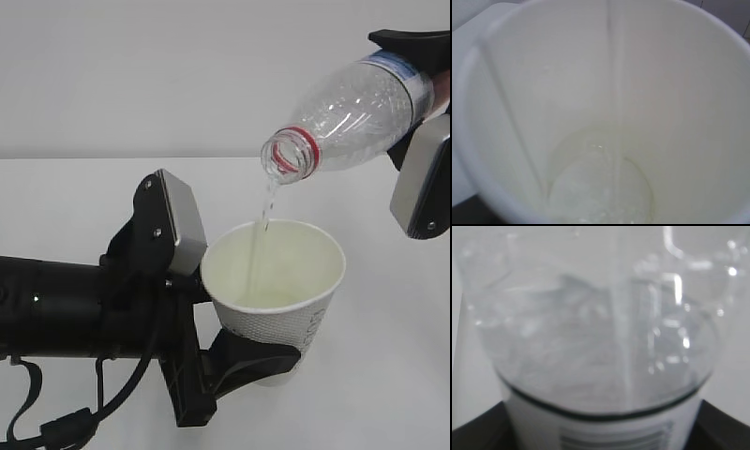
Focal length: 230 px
point (455,195) distance to camera - 24.9 cm
